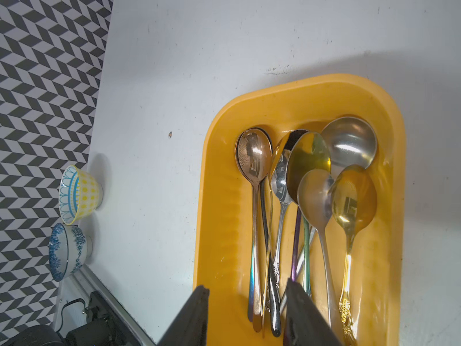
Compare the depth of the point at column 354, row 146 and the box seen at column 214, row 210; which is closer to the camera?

The point at column 354, row 146

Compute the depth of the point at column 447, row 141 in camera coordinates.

149 millimeters

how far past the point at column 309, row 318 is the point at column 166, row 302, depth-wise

237 millimeters

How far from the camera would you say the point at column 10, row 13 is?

408 millimeters

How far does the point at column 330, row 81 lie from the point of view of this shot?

141 millimeters

